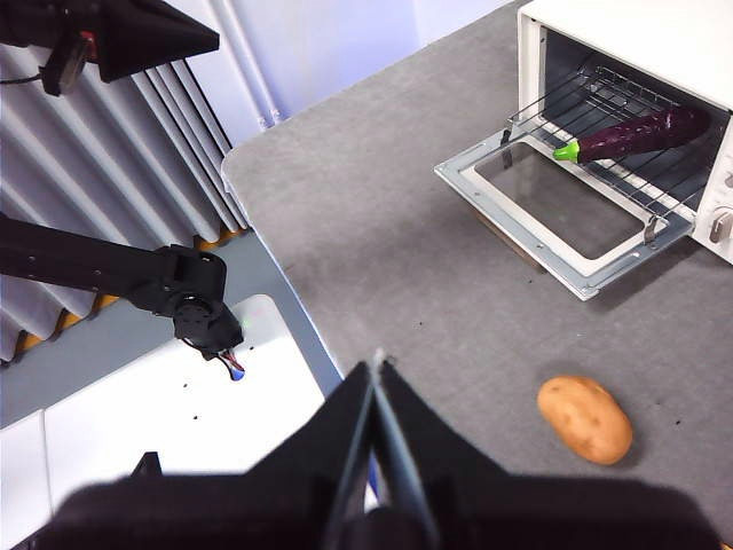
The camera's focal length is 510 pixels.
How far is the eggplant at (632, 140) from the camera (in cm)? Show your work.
Physical span ≈ 3.8 cm
Endpoints: (628, 121), (635, 153)
Span in pixels = sqrt((635 - 628)^2 + (153 - 121)^2) = 33 px
Depth = focal length * physical span / span in pixels = 510 * 3.8 / 33 = 58.7 cm
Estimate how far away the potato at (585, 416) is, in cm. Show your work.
Physical span ≈ 6.1 cm
Endpoints: (562, 440), (609, 394)
Span in pixels = sqrt((609 - 562)^2 + (440 - 394)^2) = 66 px
Depth = focal length * physical span / span in pixels = 510 * 6.1 / 66 = 47.1 cm
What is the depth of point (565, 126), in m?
0.722
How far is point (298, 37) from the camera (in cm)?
150.4
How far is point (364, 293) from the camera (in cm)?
67.8
